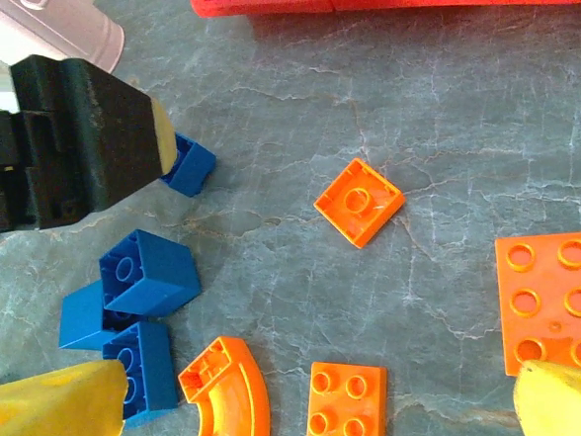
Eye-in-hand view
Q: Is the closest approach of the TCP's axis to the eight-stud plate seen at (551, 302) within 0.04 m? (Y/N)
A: N
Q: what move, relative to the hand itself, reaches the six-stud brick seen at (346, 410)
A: Right: 0.010 m; down: 0.060 m; forward: 0.040 m
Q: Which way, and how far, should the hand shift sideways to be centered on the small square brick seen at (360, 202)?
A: Right: 0.019 m
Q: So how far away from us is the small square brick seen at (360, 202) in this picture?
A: 0.184 m
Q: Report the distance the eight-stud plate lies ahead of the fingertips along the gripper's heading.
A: 0.036 m
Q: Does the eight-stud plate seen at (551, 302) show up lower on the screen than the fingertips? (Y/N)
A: N
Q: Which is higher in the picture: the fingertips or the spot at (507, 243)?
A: The spot at (507, 243)
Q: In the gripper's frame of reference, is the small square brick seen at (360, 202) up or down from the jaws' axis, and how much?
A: Up: 0.006 m
